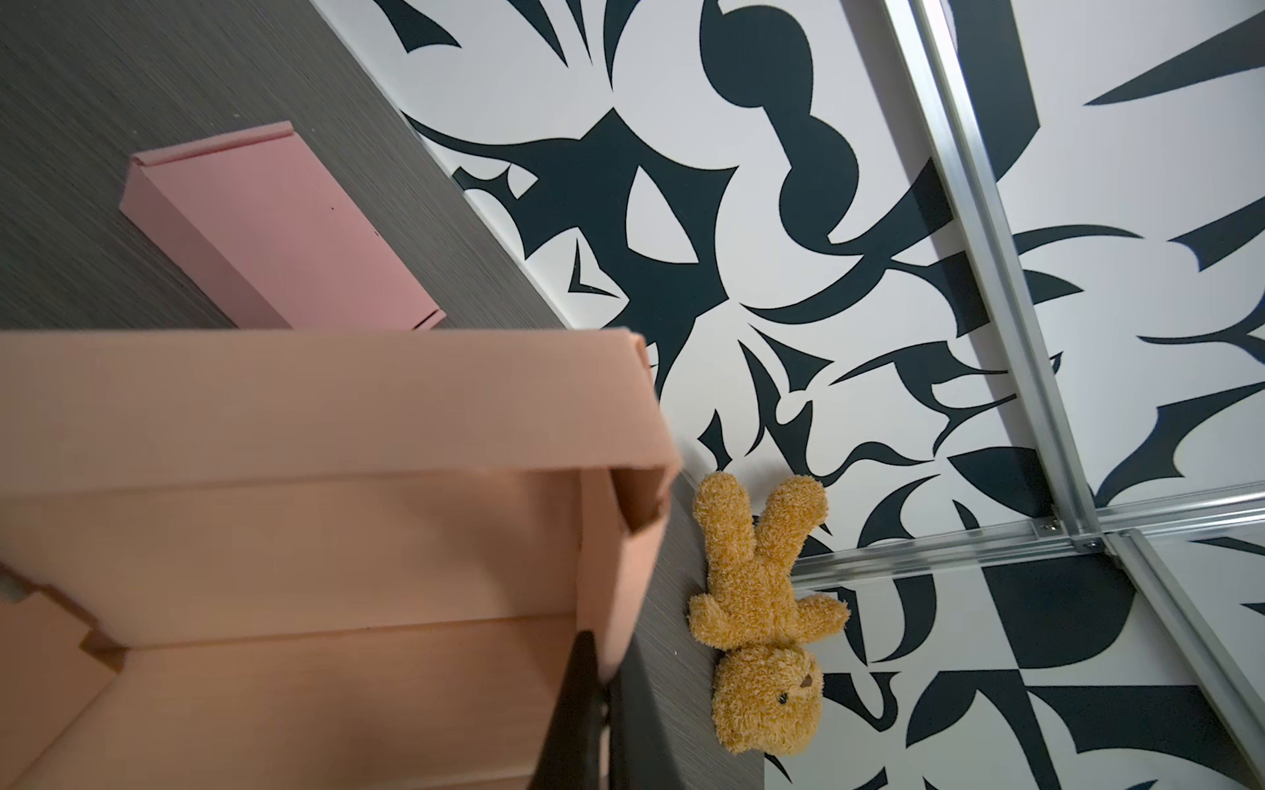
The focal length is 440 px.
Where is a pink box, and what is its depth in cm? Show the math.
Location: (239, 204)
Edge pixels: (211, 298), (344, 191)
Apparent size = sqrt((344 - 211)**2 + (298 - 191)**2) = 171 px
True size ~ 10.9 cm
Depth = focal length * true size / apparent size = 440 * 10.9 / 171 = 28.0 cm
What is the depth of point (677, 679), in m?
0.498
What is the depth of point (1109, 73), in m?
0.341
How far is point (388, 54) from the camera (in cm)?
46.3
